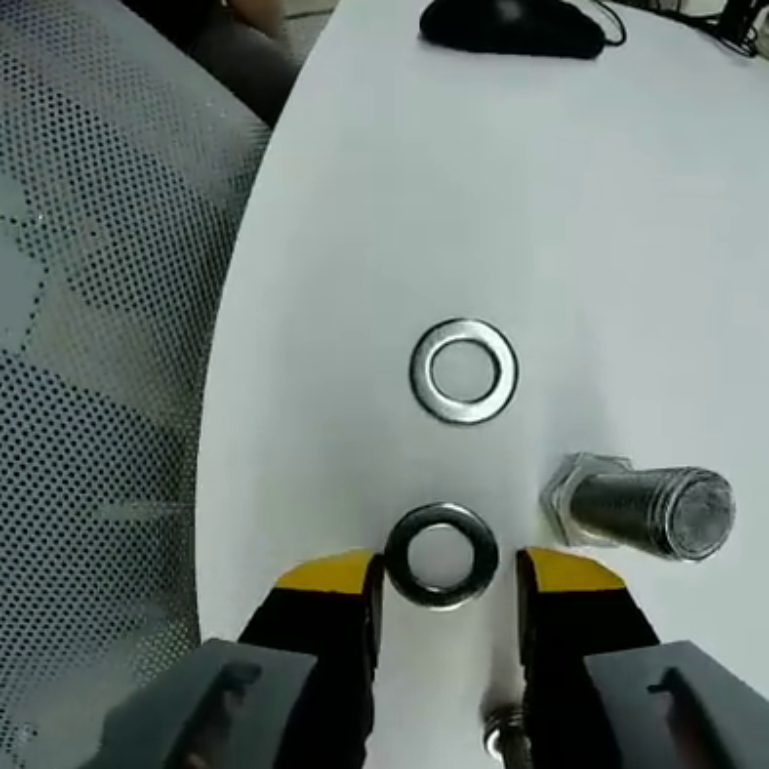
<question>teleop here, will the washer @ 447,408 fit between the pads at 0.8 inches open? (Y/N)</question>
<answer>N</answer>
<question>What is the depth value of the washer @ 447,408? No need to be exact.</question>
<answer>0.14 metres</answer>
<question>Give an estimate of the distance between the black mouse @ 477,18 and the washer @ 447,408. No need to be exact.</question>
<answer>0.21 metres</answer>
